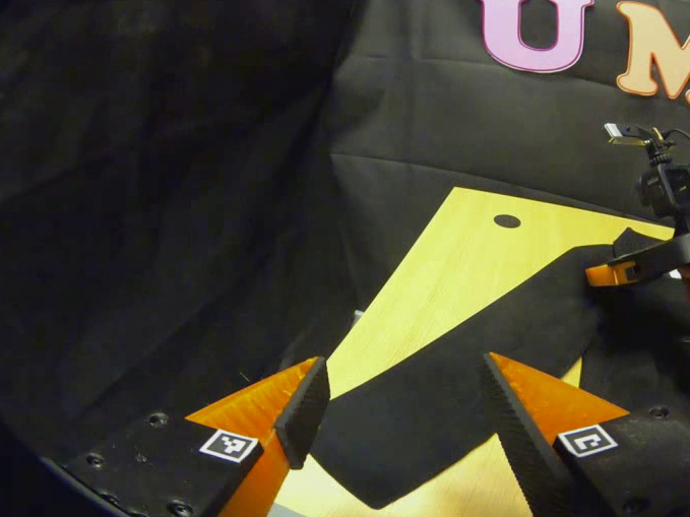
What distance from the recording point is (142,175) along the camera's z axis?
49.5 cm

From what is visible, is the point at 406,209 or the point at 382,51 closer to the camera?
the point at 382,51

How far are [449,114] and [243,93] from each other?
62.6cm

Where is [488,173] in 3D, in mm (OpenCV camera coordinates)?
(460, -310, 929)

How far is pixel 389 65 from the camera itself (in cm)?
82.6

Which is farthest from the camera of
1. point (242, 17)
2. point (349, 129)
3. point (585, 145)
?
point (349, 129)

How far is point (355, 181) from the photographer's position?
3.629ft

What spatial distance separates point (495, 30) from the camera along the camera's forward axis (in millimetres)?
623

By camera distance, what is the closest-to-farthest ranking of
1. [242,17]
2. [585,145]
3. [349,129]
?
[242,17] < [585,145] < [349,129]

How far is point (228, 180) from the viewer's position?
0.69 meters

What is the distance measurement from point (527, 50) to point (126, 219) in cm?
108.8

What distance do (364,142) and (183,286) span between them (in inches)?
29.73

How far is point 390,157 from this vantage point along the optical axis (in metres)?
1.02

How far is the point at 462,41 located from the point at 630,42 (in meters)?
0.52

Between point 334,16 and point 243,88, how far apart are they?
0.46 m

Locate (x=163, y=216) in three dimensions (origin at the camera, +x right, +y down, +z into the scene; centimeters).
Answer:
(-37.1, -8.1, 57.0)

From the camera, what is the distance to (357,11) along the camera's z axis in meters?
0.73

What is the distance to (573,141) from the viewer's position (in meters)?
0.70

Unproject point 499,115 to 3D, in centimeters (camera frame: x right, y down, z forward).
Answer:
(45.5, -48.8, 79.5)

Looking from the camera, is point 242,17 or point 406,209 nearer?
point 242,17

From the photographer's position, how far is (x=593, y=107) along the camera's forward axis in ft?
1.95

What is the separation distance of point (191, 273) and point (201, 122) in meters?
0.37

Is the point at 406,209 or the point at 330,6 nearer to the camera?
the point at 330,6
